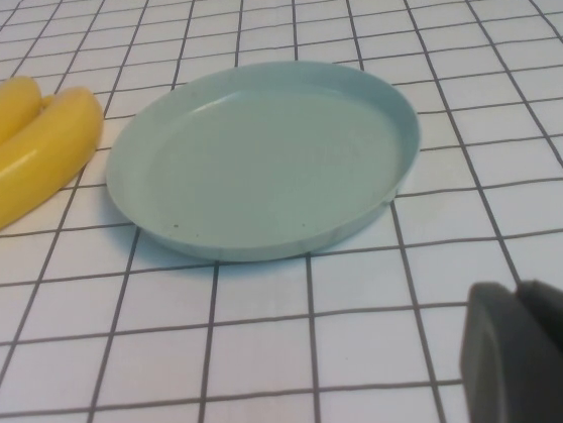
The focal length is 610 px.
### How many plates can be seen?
There is one plate in view.

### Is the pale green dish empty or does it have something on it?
The pale green dish is empty.

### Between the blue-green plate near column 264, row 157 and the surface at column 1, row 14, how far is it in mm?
roughly 435 mm

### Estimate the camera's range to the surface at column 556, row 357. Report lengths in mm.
roughly 87 mm

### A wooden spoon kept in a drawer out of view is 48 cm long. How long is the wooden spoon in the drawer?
48 cm

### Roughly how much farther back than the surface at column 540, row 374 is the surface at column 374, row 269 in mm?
roughly 239 mm

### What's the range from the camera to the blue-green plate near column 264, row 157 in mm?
roughly 399 mm

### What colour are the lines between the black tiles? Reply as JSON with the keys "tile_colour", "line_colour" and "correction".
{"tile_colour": "white", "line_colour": "dark", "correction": "The tiles are white, not black."}

